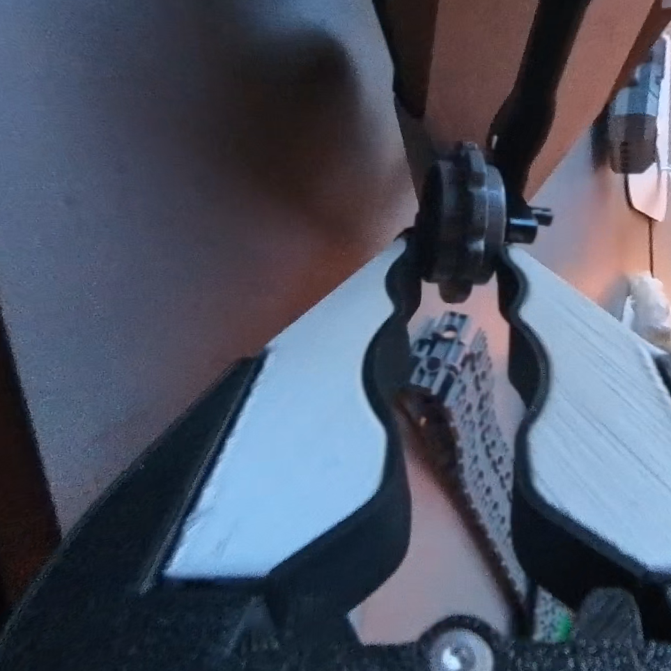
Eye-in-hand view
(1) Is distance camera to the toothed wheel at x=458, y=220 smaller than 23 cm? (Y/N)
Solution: Y
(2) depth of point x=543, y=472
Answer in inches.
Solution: about 2.8 in
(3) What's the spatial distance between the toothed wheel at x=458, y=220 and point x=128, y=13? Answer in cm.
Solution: about 8.0 cm
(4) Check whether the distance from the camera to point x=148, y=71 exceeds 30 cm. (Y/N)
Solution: N
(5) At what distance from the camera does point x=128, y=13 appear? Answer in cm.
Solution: about 12.6 cm
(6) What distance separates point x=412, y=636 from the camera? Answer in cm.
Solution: about 21.8 cm
